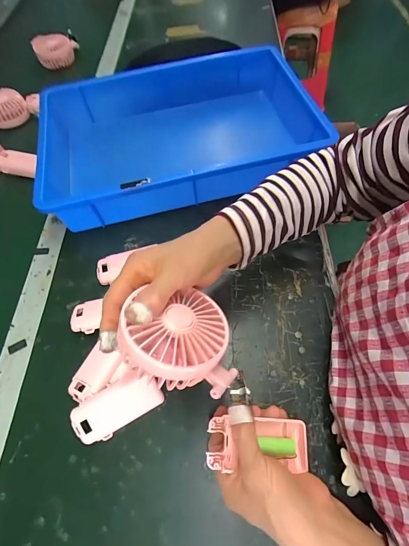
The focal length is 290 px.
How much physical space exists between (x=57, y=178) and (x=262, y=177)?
0.309 m

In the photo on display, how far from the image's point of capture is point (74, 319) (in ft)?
1.208

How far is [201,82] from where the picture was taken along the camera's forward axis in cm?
59.6

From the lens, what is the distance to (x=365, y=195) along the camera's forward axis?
319mm

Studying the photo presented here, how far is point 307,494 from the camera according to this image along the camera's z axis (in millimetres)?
224

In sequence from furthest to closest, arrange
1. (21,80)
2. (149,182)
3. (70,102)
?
(21,80), (70,102), (149,182)

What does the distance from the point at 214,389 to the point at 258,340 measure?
156 mm

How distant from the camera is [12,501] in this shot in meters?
0.299

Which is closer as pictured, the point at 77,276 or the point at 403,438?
the point at 403,438

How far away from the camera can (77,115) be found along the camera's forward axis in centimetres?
54.9

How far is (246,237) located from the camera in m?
0.285

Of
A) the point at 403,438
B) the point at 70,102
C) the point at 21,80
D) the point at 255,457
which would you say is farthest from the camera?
the point at 21,80

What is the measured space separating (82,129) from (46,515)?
599mm

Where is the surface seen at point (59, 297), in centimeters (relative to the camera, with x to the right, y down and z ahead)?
(-20.7, 3.6, 41.5)

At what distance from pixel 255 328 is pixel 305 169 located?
199mm

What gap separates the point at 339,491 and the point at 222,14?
4.459ft

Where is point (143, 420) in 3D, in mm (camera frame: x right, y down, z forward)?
(-69, 166, 325)

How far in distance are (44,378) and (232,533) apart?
10.49 inches

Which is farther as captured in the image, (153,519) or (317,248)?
(317,248)

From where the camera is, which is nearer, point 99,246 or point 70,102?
point 99,246

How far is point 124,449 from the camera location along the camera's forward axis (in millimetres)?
315

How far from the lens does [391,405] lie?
8.47 inches

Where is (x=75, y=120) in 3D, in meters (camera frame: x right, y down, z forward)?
(-0.245, -0.288, 0.551)
